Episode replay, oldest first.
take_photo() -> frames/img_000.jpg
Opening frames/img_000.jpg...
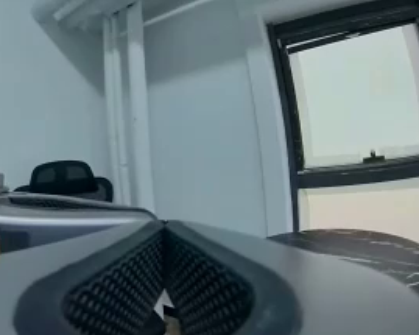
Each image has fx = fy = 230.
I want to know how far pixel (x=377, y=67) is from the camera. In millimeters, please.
1082 millimetres

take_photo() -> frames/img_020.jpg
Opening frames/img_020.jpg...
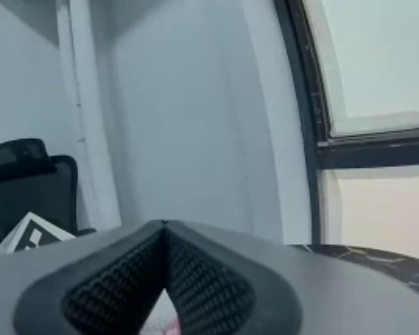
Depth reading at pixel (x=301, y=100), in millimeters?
752 millimetres

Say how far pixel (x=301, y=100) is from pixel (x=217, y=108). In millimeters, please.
296 millimetres

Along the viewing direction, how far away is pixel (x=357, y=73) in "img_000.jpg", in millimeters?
1132 millimetres

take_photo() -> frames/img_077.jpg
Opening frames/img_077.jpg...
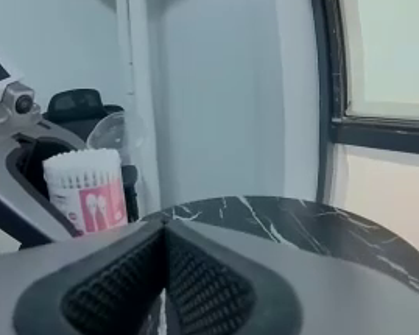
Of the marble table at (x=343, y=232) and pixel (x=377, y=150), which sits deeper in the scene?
pixel (x=377, y=150)

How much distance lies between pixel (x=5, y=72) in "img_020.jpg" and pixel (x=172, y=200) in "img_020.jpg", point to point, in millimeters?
1048 millimetres

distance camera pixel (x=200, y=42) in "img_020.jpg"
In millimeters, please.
644 millimetres

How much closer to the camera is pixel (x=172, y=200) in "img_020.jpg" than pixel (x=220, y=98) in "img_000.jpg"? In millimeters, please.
180 millimetres

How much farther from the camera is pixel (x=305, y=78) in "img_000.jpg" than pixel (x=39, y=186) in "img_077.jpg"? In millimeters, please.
1065 millimetres

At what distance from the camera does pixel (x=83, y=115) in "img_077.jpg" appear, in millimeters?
1113 millimetres

